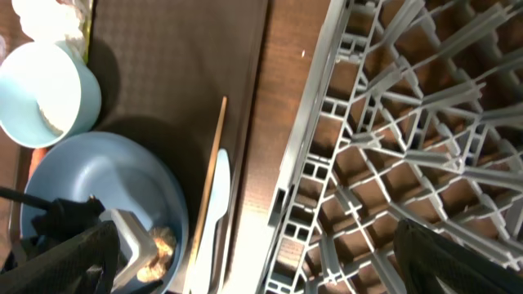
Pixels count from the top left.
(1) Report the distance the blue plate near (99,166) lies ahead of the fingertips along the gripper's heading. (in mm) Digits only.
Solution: 208
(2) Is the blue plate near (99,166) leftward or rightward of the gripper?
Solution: left
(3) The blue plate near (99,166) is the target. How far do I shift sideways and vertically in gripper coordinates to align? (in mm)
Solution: 196 left, 85 down
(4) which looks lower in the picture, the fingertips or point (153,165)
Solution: the fingertips
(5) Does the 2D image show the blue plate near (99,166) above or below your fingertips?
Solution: above
